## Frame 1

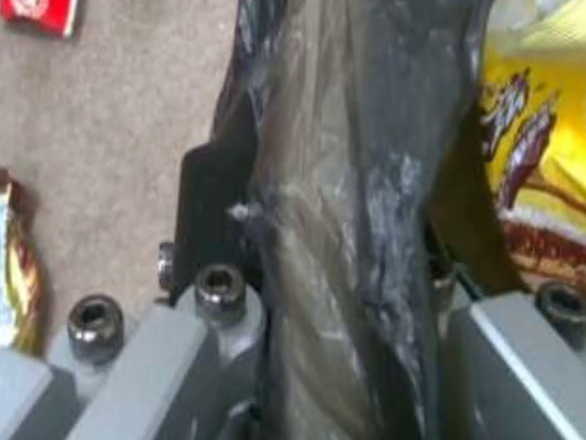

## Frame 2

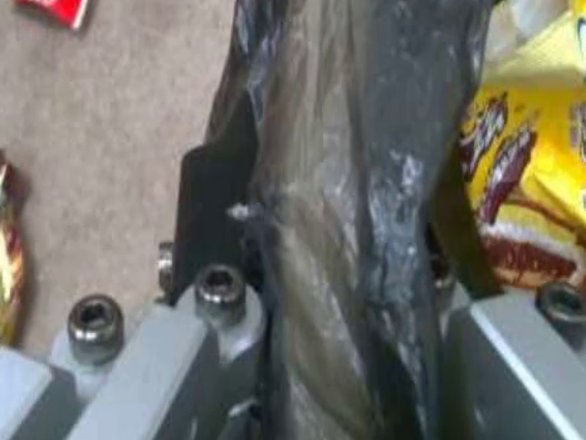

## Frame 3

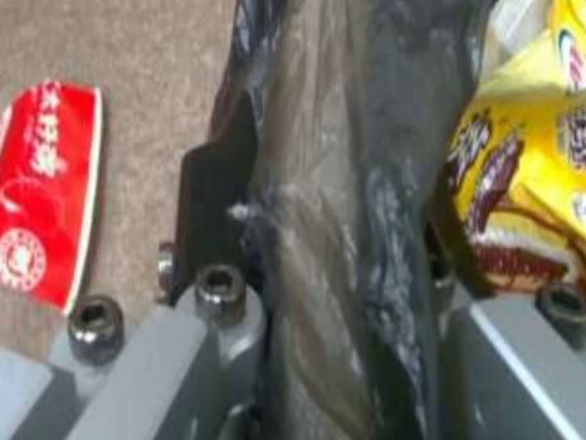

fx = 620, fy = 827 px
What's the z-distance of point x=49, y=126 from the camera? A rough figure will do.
approximately 53 centimetres
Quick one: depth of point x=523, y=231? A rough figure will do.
approximately 26 centimetres
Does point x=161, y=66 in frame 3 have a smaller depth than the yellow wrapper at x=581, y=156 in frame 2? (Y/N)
N
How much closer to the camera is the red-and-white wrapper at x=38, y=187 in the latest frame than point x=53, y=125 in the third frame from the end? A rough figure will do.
12 centimetres
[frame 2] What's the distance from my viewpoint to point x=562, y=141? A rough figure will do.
approximately 25 centimetres
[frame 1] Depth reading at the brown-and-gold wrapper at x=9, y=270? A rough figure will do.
approximately 54 centimetres
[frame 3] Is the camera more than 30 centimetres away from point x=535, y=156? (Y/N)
N
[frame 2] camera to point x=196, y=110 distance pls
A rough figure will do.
approximately 63 centimetres
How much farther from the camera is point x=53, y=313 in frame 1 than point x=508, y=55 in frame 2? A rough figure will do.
32 centimetres
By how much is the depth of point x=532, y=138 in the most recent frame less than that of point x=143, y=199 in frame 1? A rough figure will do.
34 centimetres
